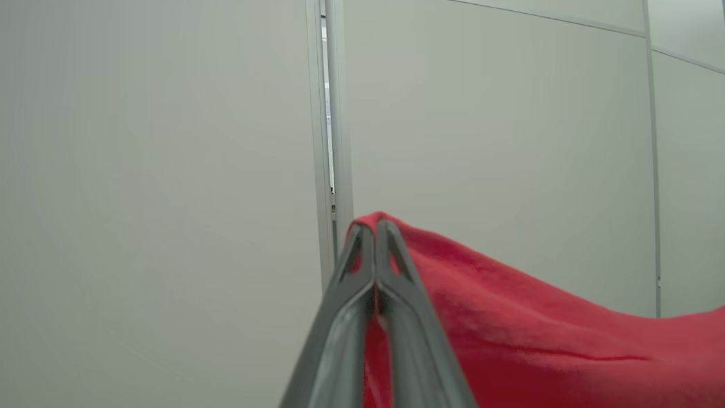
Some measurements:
Which has more distance from the camera: the surface at column 610, row 251 or the surface at column 225, row 137?
Answer: the surface at column 610, row 251
The surface at column 7, row 195: less than 30 centimetres from camera? Return a boolean.
Answer: false
How far does the surface at column 261, row 339 lie from the point of view of this shot? Round it. Don't use digits.
Answer: sixty-six centimetres
Let me know the depth of the surface at column 97, row 314. Round it. Don't use digits.
Answer: fifty-six centimetres
Say how far the surface at column 262, row 256 is from the surface at column 7, row 195. Round it. Don't use digits.
Answer: forty centimetres
I want to know how far the surface at column 75, row 84 is from the camera. Round it. Don't use digits.
Answer: fifty-five centimetres
What is the depth value of the surface at column 262, row 256? Round it. Don't use digits.
Answer: sixty-six centimetres
